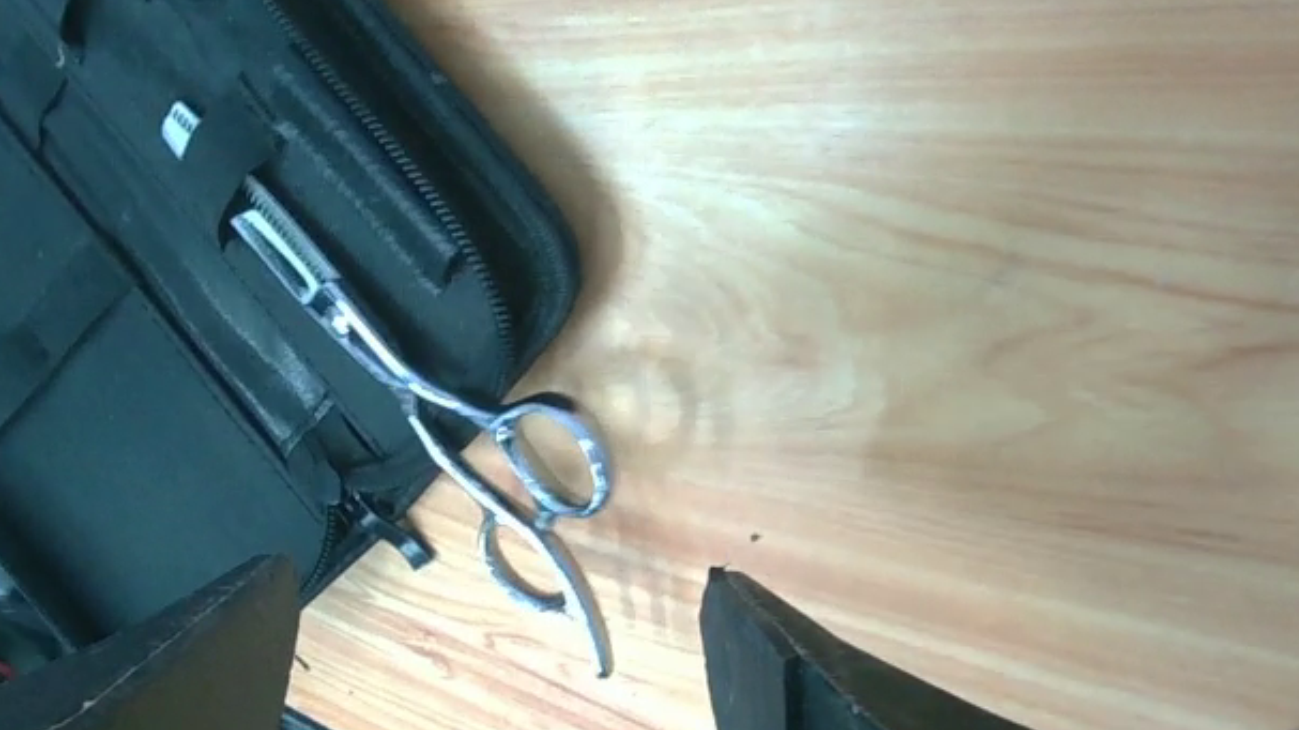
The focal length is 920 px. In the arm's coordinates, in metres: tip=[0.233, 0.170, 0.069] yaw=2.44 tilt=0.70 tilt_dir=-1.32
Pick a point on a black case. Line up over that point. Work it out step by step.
Black case: pixel (135, 416)
Spot straight below the gripper: (660, 450)
Offset right in the image ≈ -0.157 m
Offset up in the image ≈ -0.023 m (as if seen from straight overhead; perspective puts the point's pixel above the landing spot)
Image right, in the arm's axes = (cos(yaw), sin(yaw)) = (cos(2.44), sin(2.44)) = (-0.764, 0.645)
Image up, in the arm's axes = (-sin(yaw), cos(yaw)) = (-0.645, -0.764)
Move = offset right · image right + offset up · image up = -0.157 · (-0.764, 0.645) + (-0.023) · (-0.645, -0.764) = (0.135, -0.084) m
New position = tip + move = (0.233, 0.170) + (0.135, -0.084) = (0.368, 0.086) m
Distance to move = √(0.135² + (-0.084)²) = 0.159 m
Lined up before moving (within 0.02 m)? 0.159 ≥ 0.02, so no
